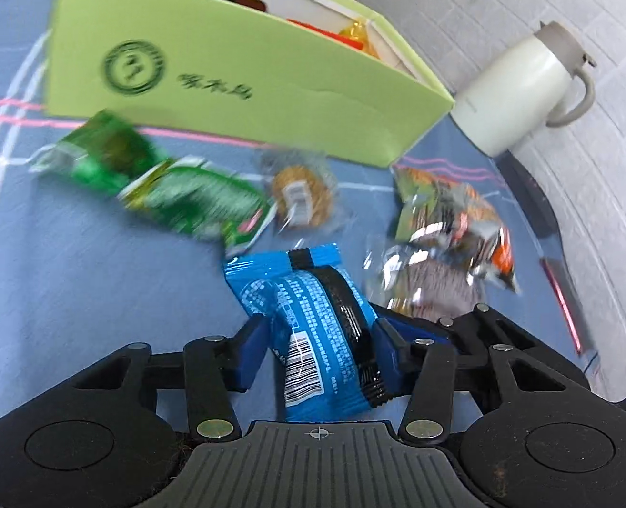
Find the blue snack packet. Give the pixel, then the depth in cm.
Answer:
(311, 320), 14.5 cm

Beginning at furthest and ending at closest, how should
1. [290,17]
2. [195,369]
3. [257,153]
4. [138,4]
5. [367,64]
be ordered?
1. [290,17]
2. [257,153]
3. [367,64]
4. [138,4]
5. [195,369]

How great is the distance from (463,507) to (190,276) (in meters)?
0.153

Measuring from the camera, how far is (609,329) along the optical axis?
426 mm

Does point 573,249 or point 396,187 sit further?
point 573,249

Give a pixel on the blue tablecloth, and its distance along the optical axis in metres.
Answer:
[77,306], 0.128 metres

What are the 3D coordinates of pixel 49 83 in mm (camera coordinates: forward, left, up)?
(139, 146, 92)

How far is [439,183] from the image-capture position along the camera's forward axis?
0.271m

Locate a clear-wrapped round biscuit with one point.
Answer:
(299, 192)

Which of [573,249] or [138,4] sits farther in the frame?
[573,249]

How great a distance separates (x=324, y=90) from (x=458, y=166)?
11.06 inches

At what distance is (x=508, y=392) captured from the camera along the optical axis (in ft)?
0.221

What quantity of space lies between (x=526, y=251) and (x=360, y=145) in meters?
0.306

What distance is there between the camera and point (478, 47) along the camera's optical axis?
24.41 inches

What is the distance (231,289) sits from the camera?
175 mm

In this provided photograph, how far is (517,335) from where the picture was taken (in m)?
0.159

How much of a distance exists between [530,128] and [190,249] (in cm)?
57.1

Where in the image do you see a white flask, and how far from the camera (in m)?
(521, 87), 0.438 m

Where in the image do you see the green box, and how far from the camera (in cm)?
[239,82], 18.9 cm

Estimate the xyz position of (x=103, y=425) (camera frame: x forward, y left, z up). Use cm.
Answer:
(5.7, 4.3, -3.5)

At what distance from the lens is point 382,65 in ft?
0.668

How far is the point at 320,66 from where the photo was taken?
0.637 ft
